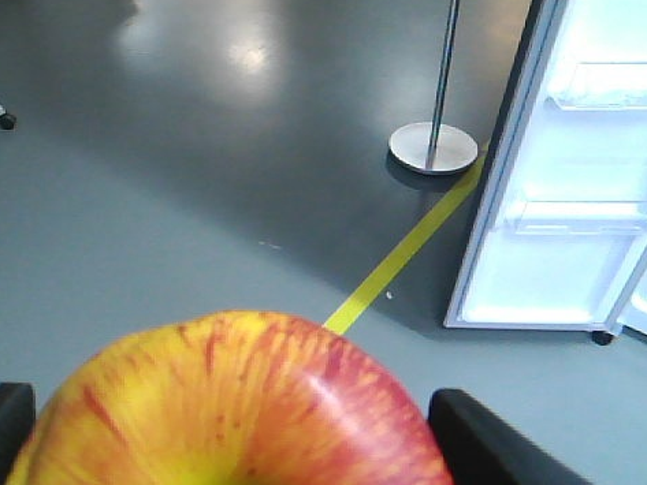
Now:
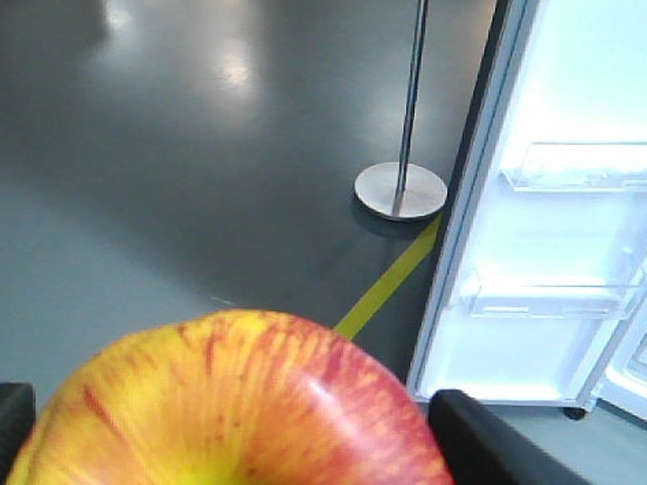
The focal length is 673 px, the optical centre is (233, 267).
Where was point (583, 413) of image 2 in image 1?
[610, 338]
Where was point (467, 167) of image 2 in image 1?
[517, 92]
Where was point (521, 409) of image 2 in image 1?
[552, 333]
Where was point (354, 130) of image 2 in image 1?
[384, 95]
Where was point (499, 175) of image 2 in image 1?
[547, 99]
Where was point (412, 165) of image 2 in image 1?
[443, 124]
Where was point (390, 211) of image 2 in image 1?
[424, 165]
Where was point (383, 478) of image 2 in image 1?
moved
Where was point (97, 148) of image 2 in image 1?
[141, 112]
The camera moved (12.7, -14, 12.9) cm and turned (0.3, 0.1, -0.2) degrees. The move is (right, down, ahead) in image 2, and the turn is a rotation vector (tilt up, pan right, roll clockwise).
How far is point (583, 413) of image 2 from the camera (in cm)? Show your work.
Same point in image 1: (610, 338)
Lens distortion: small
Corrected for the turn = (610, 338) rotated by (-0.3, -0.1, 0.2) degrees = (608, 343)
Shift in y = 343 - 413 = -70 px
Pixels from centre = 343 - 267 = 76 px
Depth = (focal length * move down - pixels from centre * move ahead) / shift = (673 * (-14) - 76 * 12.9) / (-70) = (-9422 - 980.4) / (-70) = -10402.4 / (-70) = 148.6 cm
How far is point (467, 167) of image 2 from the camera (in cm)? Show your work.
Same point in image 1: (517, 92)
Lens distortion: small
Corrected for the turn = (517, 92) rotated by (-0.3, -0.1, 0.2) degrees = (516, 97)
Shift in y = 97 - 167 = -70 px
Pixels from centre = 97 - 267 = -170 px
Depth = (focal length * move down - pixels from centre * move ahead) / shift = (673 * (-14) - (-170) * 12.9) / (-70) = (-9422 - (-2193)) / (-70) = -7229 / (-70) = 103.3 cm
